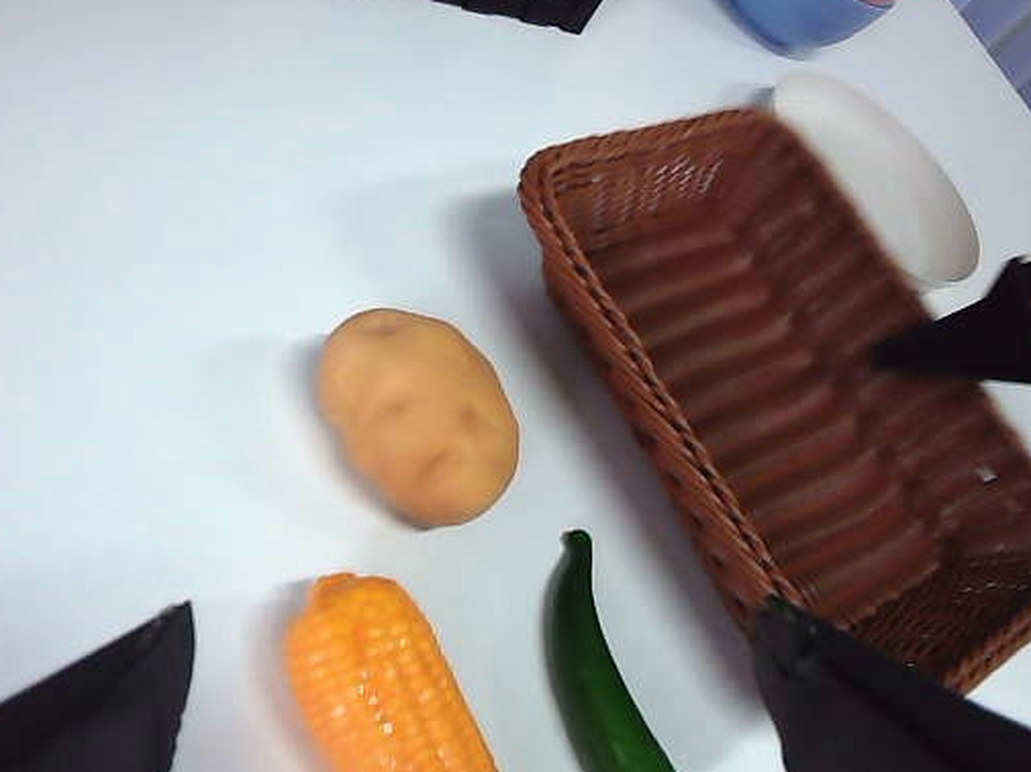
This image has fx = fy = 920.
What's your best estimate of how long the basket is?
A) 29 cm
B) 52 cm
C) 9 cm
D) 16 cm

A) 29 cm

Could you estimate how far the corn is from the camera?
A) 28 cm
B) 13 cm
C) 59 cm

A) 28 cm

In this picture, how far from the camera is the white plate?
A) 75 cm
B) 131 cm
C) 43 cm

A) 75 cm

